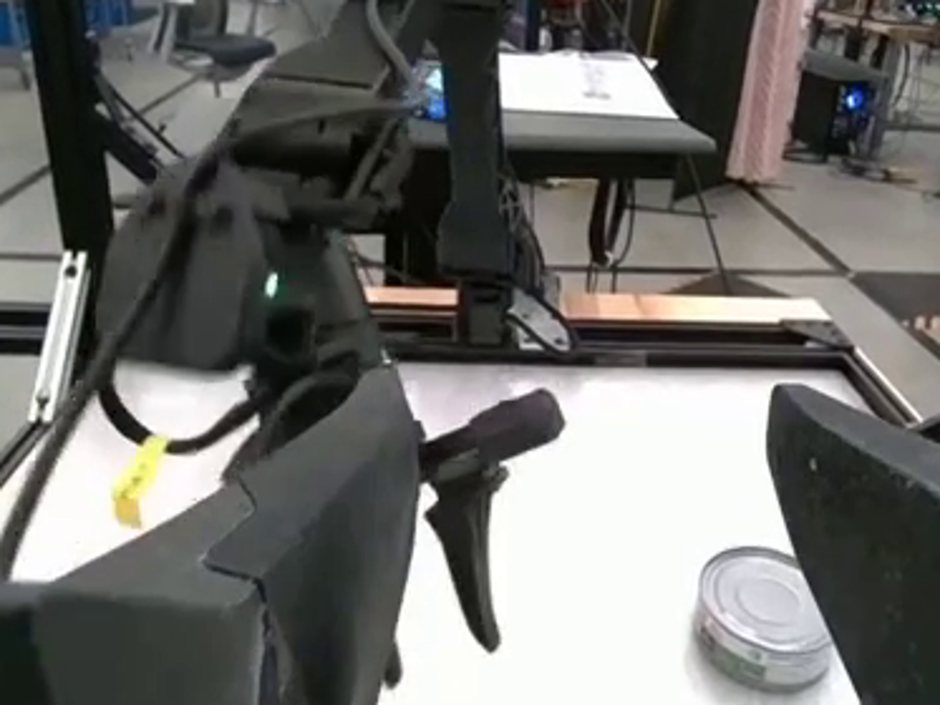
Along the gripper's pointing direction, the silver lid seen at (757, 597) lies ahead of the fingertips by 299 millimeters.
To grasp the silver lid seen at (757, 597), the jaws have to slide right.
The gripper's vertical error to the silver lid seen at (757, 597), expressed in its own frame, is 304 millimeters down.
